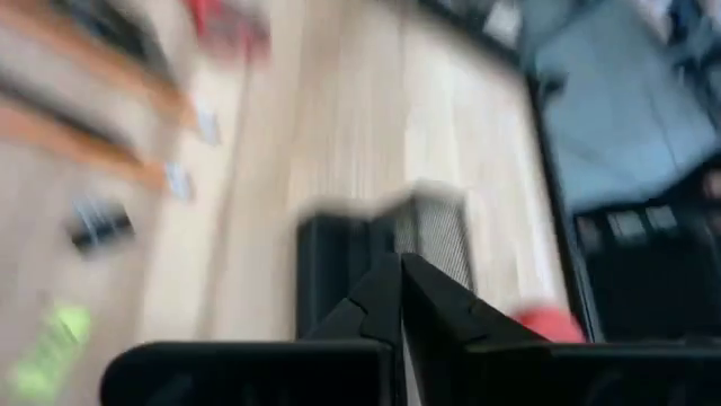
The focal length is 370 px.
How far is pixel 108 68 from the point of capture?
0.274 metres

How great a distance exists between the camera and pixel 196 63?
1.044ft

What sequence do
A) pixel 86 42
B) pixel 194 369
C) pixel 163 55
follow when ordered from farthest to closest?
1. pixel 163 55
2. pixel 86 42
3. pixel 194 369

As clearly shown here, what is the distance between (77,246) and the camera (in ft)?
0.753

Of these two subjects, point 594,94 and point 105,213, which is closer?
point 105,213

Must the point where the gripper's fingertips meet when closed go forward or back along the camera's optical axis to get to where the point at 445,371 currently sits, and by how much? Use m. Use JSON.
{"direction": "back", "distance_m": 0.045}

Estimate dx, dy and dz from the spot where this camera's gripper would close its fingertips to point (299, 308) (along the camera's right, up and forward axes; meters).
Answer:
(-0.062, -0.068, 0.191)

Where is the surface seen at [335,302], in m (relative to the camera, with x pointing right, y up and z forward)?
(-0.023, -0.085, 0.310)

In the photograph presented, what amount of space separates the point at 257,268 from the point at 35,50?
0.710ft

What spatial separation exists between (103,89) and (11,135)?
0.210 feet

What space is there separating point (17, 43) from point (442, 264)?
33.1cm

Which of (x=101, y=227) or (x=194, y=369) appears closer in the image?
(x=194, y=369)

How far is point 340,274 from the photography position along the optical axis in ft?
1.072

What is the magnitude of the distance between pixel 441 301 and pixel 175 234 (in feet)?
0.808

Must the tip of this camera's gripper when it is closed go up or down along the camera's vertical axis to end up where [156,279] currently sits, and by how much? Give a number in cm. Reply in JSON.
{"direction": "down", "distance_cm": 3.4}

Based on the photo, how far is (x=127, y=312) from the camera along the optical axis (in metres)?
0.235

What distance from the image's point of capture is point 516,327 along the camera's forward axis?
0.062 m

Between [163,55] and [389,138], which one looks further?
[389,138]

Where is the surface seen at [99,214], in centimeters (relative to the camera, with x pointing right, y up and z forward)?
(-17.5, -0.8, 24.1)

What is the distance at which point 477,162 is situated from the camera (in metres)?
0.529

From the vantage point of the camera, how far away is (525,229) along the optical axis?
0.552 meters

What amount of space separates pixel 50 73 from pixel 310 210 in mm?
213

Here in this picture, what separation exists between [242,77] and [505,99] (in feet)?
1.576

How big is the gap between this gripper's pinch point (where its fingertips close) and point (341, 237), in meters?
0.234

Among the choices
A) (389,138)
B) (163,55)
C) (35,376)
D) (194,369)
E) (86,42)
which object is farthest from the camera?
(389,138)

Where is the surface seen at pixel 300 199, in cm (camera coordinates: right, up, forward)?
(-5.7, 0.4, 33.7)

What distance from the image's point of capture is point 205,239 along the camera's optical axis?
0.909 feet
